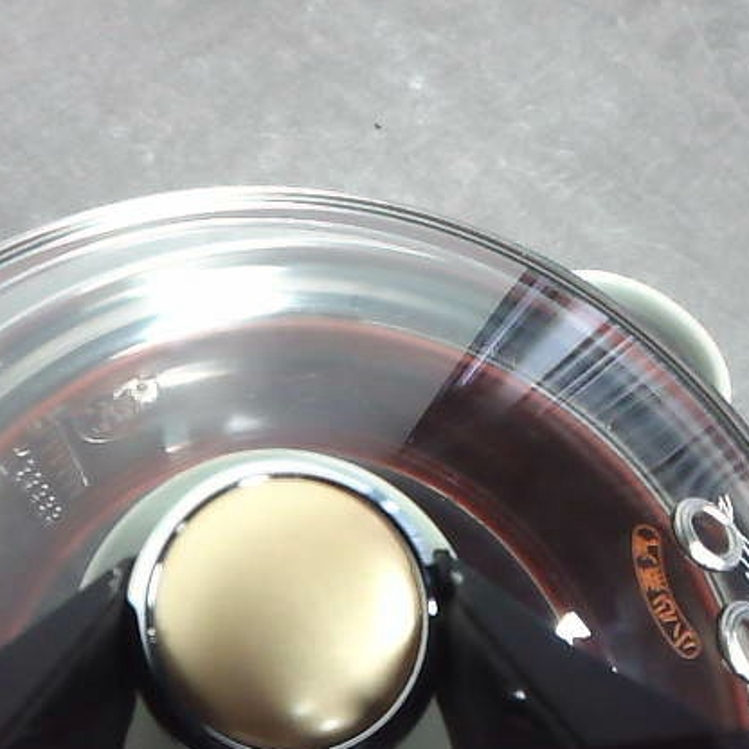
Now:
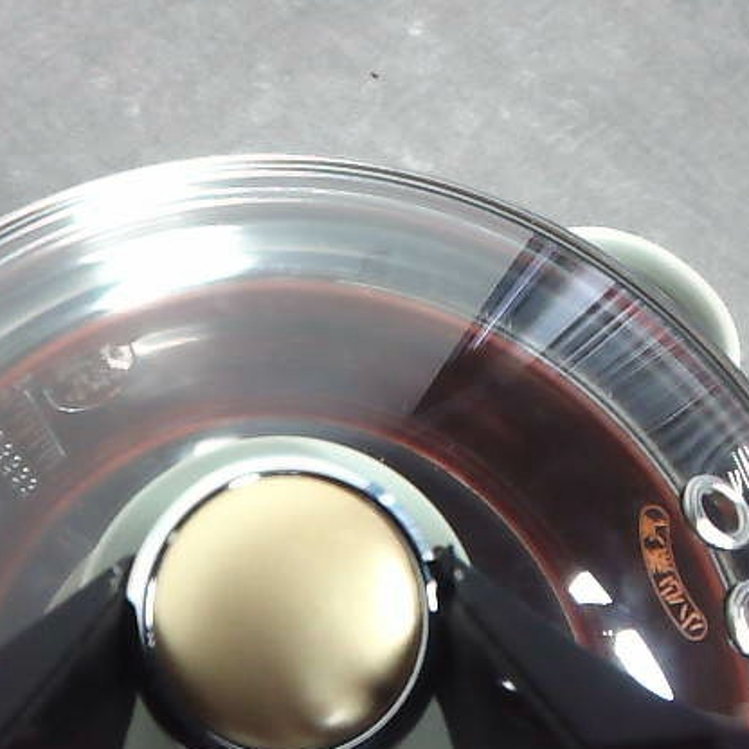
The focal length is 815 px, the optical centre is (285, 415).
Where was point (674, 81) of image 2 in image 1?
[662, 133]
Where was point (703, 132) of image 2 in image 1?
[691, 180]
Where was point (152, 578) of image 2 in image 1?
moved
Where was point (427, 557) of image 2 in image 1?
moved
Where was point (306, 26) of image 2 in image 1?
[313, 79]
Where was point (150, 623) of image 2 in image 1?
moved
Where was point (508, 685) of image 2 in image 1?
on the gripper
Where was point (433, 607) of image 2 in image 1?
moved
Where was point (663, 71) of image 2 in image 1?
[652, 123]
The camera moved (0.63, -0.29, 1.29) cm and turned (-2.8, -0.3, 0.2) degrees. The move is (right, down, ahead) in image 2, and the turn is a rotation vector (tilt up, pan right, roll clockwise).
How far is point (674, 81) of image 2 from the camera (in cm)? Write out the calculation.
In image 1: (662, 133)
Lens distortion: small
With the camera's turn undone = (662, 133) rotated by (2.8, 0.3, -0.2) degrees = (673, 85)
Parallax in y = 85 − 81 = 4 px, too small to triangulate
Estimated depth ≈ 42.8 cm
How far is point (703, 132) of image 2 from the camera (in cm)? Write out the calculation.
In image 1: (691, 180)
Lens distortion: small
With the camera's turn undone = (691, 180) rotated by (2.8, 0.3, -0.2) degrees = (702, 134)
Parallax in y = 134 − 132 = 2 px, too small to triangulate
Estimated depth ≈ 41.4 cm
